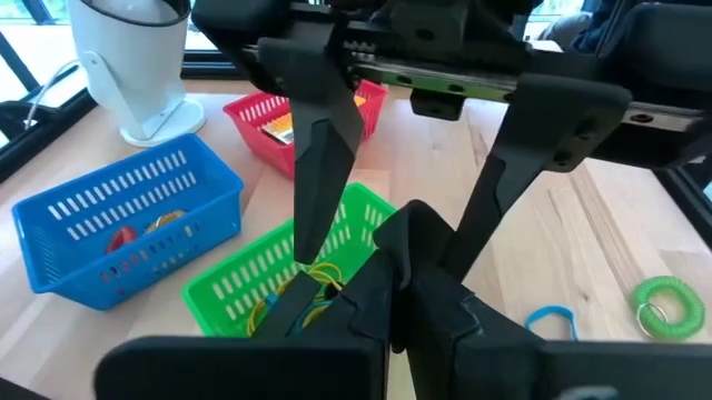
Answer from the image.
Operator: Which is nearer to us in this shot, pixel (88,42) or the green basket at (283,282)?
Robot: The green basket at (283,282).
